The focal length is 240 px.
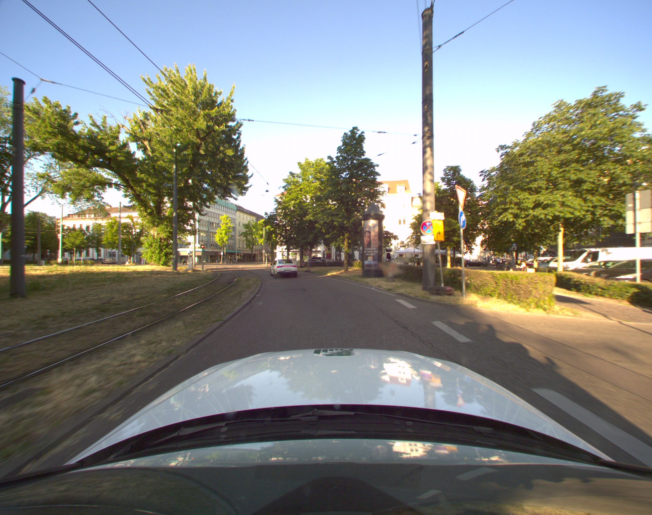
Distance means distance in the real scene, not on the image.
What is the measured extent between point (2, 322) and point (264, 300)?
19.9ft

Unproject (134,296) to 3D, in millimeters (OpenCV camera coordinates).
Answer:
(-7475, 1516, 9290)

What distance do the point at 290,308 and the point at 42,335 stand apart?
17.5 feet

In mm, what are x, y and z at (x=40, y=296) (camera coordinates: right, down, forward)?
(-9680, 1328, 8140)

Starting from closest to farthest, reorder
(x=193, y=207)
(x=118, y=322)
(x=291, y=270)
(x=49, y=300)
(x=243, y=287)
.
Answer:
(x=118, y=322)
(x=49, y=300)
(x=243, y=287)
(x=291, y=270)
(x=193, y=207)

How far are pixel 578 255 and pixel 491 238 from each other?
565cm

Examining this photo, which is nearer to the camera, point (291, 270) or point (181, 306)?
point (181, 306)

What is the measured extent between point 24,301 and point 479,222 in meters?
28.1

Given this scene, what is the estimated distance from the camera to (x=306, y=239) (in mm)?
30136

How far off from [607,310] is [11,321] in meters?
14.6

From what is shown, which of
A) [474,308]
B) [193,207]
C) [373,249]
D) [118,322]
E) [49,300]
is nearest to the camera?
[118,322]

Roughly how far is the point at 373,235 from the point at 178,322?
517 inches

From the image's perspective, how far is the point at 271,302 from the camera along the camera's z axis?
869 cm

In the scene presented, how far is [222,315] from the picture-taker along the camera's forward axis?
21.9 ft

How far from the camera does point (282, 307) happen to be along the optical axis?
307 inches

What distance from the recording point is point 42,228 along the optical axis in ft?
174

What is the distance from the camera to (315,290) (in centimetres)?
1149

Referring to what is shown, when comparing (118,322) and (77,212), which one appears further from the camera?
(77,212)

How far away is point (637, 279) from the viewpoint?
8275 millimetres

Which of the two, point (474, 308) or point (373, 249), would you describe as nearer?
point (474, 308)

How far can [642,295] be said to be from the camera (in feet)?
23.3

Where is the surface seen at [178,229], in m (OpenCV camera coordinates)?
(-15.32, -2.58, 24.52)

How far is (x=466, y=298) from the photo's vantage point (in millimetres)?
7629
